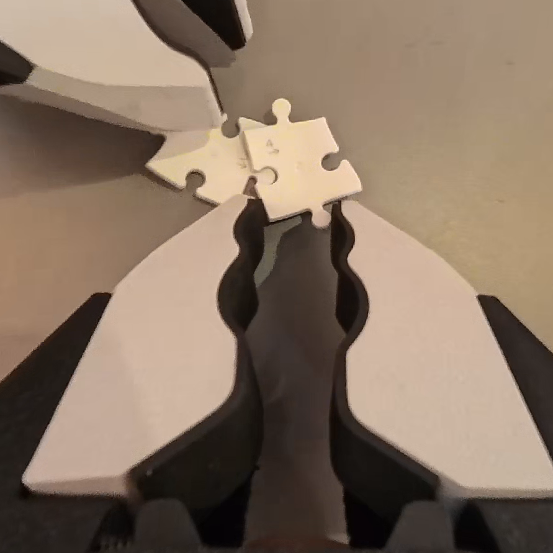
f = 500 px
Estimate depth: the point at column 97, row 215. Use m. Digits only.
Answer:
0.145
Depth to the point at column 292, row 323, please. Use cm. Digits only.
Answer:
14.5
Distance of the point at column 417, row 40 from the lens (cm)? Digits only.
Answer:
15.4
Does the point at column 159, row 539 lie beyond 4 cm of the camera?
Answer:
yes
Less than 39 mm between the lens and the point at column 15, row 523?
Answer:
no
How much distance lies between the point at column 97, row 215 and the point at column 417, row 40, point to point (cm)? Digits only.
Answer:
11.3
